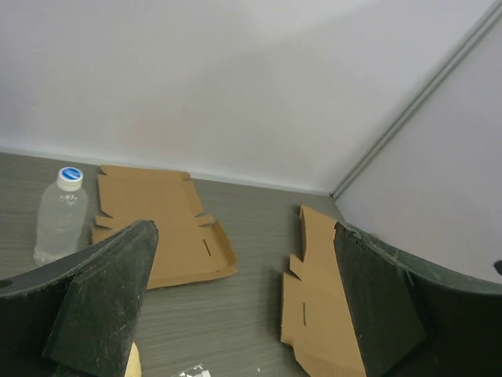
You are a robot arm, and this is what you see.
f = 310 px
How far does the hand need to go straight ahead to be even with the blue-and-white cap at pixel <70, 177>?
(1) 0.101 m
(2) 0.210 m
Answer: (2)
lateral offset of the blue-and-white cap at pixel <70, 177> from the gripper fingers?
(1) left 0.250 m
(2) right 0.250 m
Answer: (1)
